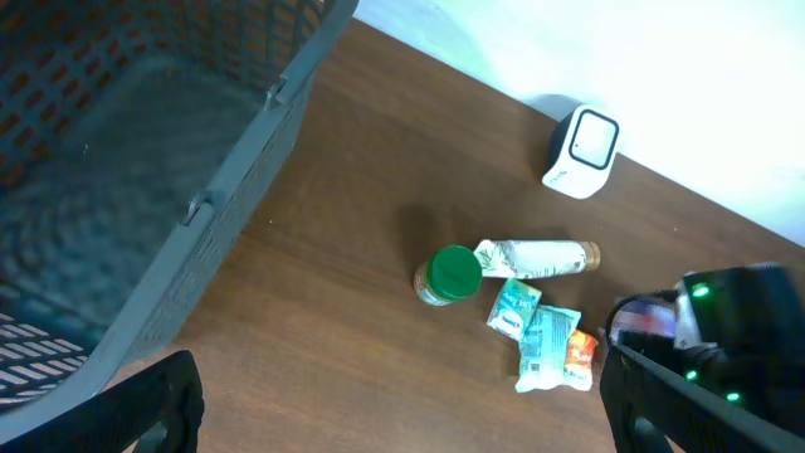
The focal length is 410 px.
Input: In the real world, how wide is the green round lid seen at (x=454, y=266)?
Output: 6.8 cm
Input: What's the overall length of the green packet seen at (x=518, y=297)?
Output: 7.7 cm
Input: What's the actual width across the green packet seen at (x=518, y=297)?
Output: 5.3 cm
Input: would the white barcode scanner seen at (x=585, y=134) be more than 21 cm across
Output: No
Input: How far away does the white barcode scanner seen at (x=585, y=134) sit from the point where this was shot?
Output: 64.3 cm
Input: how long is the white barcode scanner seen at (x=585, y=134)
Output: 13.8 cm
